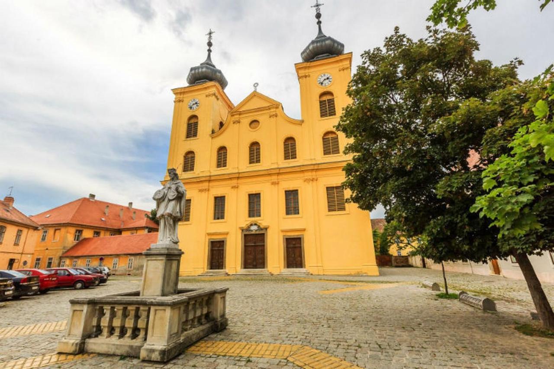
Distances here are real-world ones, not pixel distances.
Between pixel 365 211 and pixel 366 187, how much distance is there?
12074 millimetres

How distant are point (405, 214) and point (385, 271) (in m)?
19.9

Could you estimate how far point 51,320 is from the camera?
717cm

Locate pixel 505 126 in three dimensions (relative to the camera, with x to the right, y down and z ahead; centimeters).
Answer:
(396, -100, 448)

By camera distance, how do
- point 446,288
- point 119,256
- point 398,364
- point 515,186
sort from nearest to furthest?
point 515,186, point 398,364, point 446,288, point 119,256

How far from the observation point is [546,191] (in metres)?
4.32

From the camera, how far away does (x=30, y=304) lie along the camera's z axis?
10148 millimetres

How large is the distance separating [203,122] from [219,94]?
12.7ft

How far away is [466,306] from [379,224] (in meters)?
43.2

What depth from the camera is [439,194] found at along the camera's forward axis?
203 inches

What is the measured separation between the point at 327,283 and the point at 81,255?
30112 millimetres

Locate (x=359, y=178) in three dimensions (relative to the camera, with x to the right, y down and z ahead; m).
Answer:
(2.58, -0.18, 8.16)

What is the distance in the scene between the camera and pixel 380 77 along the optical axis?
25.7 ft

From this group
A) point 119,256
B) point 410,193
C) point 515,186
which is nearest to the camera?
point 515,186

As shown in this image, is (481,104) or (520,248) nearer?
(520,248)

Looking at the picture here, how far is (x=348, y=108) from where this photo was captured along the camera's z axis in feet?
27.7

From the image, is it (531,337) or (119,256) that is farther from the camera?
(119,256)

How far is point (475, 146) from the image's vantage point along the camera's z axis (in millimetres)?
5691

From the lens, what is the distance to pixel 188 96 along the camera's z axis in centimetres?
2761

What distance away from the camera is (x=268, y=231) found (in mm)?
20953

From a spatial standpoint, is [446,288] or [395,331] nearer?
[395,331]

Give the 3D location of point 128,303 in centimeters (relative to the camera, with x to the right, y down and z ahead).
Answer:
(-254, 204, 445)

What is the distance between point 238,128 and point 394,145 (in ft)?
65.0
